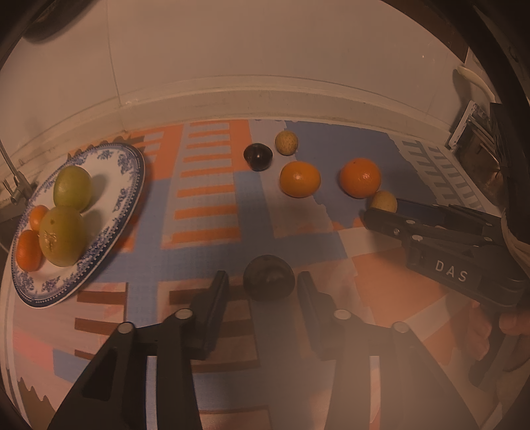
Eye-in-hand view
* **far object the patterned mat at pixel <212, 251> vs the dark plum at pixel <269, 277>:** the patterned mat
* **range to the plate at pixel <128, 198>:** 15 centimetres
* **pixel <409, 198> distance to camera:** 20 centimetres
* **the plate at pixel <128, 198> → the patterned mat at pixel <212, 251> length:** 9 centimetres
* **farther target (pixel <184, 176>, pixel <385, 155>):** pixel <385, 155>
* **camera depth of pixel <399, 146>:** 27 centimetres
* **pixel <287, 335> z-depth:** 11 centimetres
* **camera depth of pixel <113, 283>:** 12 centimetres
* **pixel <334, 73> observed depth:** 24 centimetres
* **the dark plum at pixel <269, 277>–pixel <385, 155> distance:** 25 centimetres
